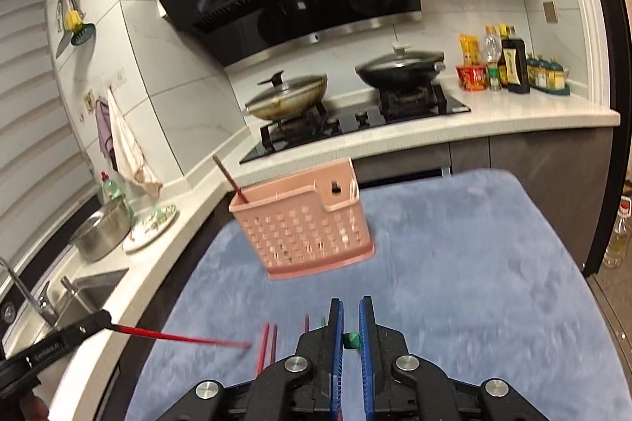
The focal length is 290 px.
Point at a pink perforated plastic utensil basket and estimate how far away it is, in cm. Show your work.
Pixel: (303, 221)
Opposite edges: (249, 240), (361, 206)
Size in pixels = sqrt((361 - 249)**2 + (240 - 206)**2) = 117 px
Actual size ~ 17.7 cm
Distance from the camera = focal length * actual size / size in pixels = 290 * 17.7 / 117 = 43.9 cm
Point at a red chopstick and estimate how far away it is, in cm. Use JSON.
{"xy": [240, 194], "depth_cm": 42.8}
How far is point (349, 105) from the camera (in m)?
1.183
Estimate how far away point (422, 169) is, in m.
0.775
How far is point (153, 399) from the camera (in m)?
0.314
